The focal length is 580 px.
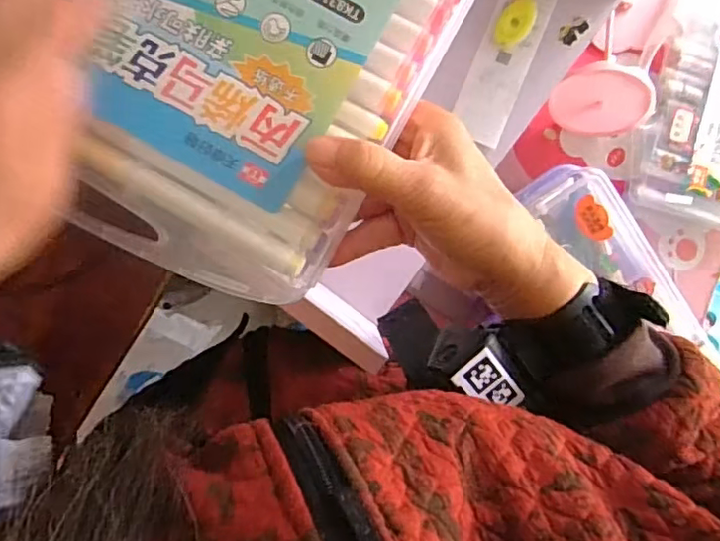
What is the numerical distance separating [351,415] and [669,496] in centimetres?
12.2

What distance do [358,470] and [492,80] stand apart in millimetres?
415

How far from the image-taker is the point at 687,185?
615 mm

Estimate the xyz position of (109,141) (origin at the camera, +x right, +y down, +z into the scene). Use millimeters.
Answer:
(-113, -59, 271)

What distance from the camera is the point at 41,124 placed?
245 mm

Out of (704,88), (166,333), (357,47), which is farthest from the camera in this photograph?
(166,333)

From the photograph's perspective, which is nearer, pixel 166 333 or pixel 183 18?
pixel 183 18

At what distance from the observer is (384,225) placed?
0.30 metres

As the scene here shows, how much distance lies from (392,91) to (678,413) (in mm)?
198

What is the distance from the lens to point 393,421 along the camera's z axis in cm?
21.3

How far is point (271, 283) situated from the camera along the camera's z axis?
0.27 metres

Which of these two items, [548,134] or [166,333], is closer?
[548,134]

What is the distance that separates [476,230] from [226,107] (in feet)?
0.41

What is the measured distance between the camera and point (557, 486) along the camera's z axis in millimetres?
199

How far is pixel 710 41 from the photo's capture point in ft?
2.02

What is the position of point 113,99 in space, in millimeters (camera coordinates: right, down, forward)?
(-111, -77, 270)

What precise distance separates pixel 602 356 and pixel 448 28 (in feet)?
0.56

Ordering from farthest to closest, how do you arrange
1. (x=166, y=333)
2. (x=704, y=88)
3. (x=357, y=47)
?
(x=166, y=333), (x=704, y=88), (x=357, y=47)

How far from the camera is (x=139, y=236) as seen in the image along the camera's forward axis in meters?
0.28

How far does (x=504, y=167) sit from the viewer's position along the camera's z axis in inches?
24.89

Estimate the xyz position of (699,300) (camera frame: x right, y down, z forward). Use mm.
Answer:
(399, 35, 663)

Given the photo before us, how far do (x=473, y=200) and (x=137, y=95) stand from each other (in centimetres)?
15.9

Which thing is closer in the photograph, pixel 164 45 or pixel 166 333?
pixel 164 45
